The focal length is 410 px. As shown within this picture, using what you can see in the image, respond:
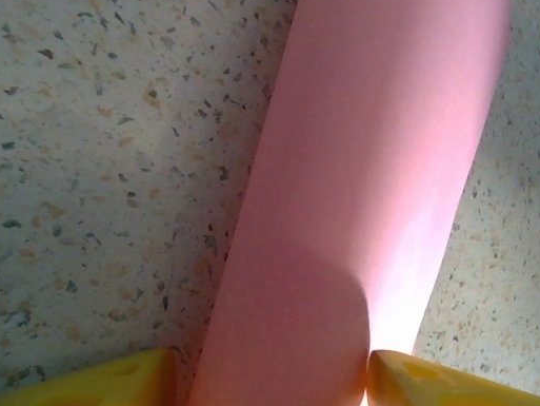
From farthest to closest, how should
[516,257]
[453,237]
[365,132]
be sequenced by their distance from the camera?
[516,257], [453,237], [365,132]

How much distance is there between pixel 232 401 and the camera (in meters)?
0.089

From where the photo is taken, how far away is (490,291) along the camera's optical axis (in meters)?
0.162

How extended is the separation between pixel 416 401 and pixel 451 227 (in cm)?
9.0

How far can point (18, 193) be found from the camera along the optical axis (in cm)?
8.2

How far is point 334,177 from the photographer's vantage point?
96 mm

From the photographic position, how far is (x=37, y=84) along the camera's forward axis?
8.6 centimetres

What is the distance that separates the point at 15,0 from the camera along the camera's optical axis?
85mm

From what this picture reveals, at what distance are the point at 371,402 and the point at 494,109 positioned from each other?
140 mm

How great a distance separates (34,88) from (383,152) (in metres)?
0.078

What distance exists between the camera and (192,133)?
10.3 cm

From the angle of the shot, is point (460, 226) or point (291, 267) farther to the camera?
point (460, 226)

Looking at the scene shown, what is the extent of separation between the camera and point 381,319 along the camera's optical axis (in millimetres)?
102

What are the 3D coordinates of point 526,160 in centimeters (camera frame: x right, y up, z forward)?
(11.5, 1.9, 18.5)

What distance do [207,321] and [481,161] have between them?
12.9cm

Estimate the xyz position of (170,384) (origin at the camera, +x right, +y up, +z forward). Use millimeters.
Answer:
(-22, -40, 87)

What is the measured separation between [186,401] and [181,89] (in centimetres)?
7.6

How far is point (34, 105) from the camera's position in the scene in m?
0.085

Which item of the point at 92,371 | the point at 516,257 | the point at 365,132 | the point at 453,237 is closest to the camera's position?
the point at 92,371

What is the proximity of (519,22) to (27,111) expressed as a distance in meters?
0.207

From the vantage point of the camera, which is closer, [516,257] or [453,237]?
[453,237]

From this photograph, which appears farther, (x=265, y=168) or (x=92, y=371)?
(x=265, y=168)

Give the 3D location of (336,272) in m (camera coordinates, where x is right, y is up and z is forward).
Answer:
(0.015, -0.016, 0.094)
